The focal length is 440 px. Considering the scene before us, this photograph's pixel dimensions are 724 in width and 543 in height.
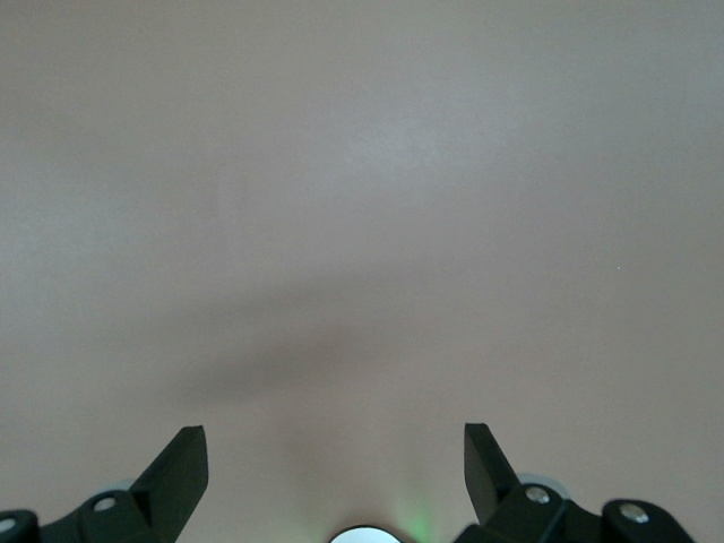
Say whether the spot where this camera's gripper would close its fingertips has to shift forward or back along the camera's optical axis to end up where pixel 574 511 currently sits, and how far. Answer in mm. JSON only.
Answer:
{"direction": "back", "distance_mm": 59}

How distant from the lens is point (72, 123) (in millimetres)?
638

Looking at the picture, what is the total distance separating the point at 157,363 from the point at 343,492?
1.206 ft

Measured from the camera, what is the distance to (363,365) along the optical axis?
69.2 cm

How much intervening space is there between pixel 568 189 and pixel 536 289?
15.5cm

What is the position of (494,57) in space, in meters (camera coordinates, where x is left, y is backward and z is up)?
(-0.184, -0.616, 0.307)

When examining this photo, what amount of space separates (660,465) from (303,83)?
817 millimetres

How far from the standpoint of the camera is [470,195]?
2.132 feet

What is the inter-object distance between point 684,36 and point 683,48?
0.014m

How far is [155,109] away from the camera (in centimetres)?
63.5

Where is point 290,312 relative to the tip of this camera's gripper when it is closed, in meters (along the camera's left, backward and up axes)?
(0.105, -0.516, -0.002)

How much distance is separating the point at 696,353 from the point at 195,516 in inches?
33.62

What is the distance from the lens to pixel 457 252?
0.663 metres

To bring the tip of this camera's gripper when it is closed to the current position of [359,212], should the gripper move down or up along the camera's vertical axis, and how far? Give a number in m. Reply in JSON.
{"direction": "up", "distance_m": 0.151}

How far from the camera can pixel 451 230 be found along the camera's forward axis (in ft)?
2.161

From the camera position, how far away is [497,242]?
659 millimetres

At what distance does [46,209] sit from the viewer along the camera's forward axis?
657 mm

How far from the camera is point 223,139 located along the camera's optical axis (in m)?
0.641

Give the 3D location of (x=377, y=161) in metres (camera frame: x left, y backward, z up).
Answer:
(-0.018, -0.645, 0.165)

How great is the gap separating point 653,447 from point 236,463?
0.675 m

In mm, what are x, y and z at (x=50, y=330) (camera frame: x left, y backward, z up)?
(498, -686, -91)

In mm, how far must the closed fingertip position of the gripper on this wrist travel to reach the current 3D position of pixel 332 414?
568
